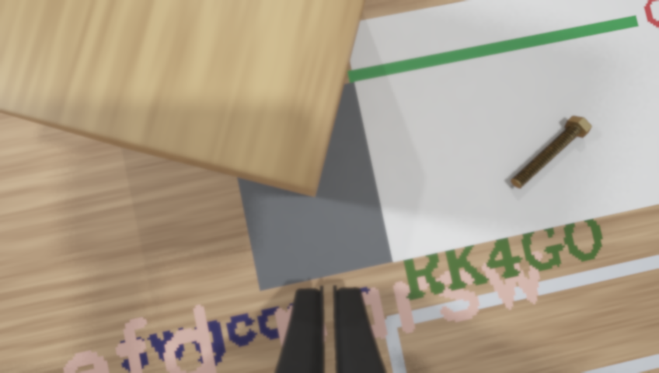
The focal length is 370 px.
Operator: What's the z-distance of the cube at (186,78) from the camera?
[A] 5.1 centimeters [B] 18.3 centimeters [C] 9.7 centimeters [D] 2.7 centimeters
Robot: [A]
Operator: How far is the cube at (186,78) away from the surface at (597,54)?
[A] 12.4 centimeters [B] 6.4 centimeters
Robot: [A]
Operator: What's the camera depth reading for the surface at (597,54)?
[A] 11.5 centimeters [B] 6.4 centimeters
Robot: [A]
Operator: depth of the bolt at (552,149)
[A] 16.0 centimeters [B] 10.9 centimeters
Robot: [B]
